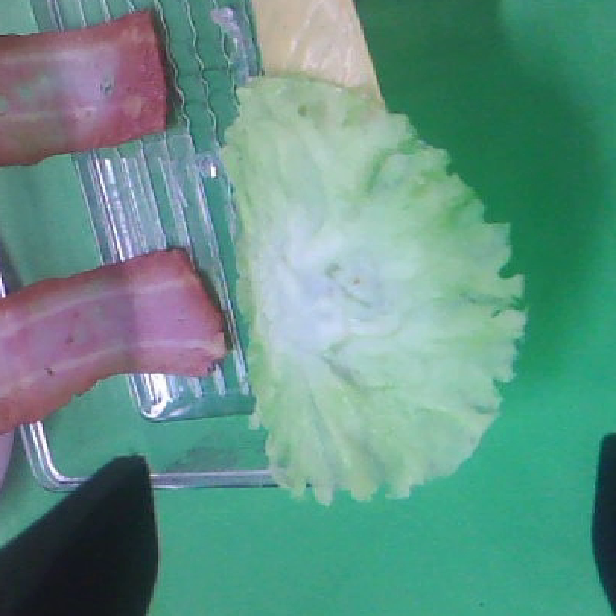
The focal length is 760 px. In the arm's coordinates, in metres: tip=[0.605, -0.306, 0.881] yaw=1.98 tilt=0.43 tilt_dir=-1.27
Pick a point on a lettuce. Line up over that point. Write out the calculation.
Lettuce: pixel (361, 292)
Where the gripper would land: (490, 332)
Gap right in the picture: about -0.035 m
Gap up in the picture: about 0.007 m
Picture right, in the arm's axes = (cos(yaw), sin(yaw)) = (cos(1.98), sin(1.98)) = (-0.398, 0.917)
Picture up, in the arm's axes = (-sin(yaw), cos(yaw)) = (-0.917, -0.398)
Move = gap right * picture right + gap up * picture up = -0.035 * (-0.398, 0.917) + 0.007 * (-0.917, -0.398) = (0.008, -0.035) m
Goal = tip + move = (0.605, -0.306) + (0.008, -0.035) = (0.613, -0.341) m
Distance to move = sqrt(0.008^2 + (-0.035)^2) = 0.036 m
Lined up before the move (within 0.02 m)? 0.036 >= 0.02, so no
